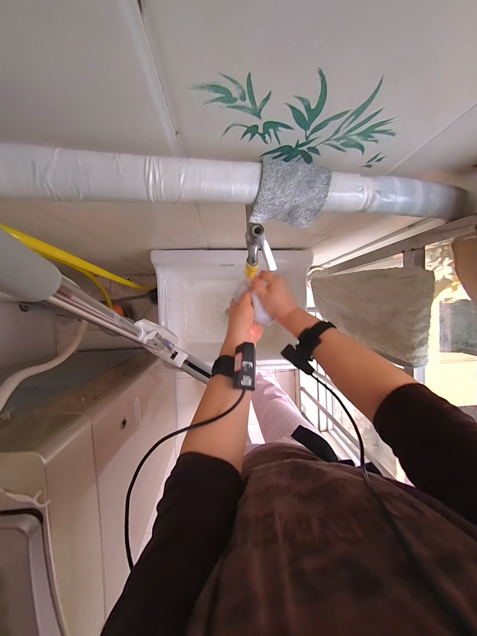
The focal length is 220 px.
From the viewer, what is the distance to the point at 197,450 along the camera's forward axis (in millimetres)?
296

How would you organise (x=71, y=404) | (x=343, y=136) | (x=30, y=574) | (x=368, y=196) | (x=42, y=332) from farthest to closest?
1. (x=42, y=332)
2. (x=71, y=404)
3. (x=30, y=574)
4. (x=368, y=196)
5. (x=343, y=136)

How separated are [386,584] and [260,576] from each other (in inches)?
3.39

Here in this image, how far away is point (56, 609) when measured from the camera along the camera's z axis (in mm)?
339

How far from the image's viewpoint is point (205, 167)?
23.7 centimetres

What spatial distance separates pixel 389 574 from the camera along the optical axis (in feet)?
0.518

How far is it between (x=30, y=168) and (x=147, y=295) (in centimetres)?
116.0

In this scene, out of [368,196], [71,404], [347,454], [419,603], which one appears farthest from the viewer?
[347,454]

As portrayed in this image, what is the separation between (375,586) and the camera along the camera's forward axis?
154 millimetres

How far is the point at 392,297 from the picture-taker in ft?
1.521

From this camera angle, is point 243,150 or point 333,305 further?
point 333,305

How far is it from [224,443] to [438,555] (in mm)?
217

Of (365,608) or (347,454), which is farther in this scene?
(347,454)

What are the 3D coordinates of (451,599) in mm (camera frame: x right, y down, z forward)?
(134, 177, 141)

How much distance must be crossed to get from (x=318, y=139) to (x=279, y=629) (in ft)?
1.398

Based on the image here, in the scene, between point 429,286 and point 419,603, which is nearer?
point 419,603

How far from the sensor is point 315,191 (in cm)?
27.1

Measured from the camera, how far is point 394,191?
295 mm

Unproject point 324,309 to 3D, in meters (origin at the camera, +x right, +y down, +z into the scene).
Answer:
(0.289, -0.027, 0.755)

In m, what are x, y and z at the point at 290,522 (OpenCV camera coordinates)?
(0.047, 0.188, 0.206)

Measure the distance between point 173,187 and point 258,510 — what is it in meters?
0.334

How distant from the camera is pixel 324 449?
384mm

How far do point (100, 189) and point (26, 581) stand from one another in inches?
21.18
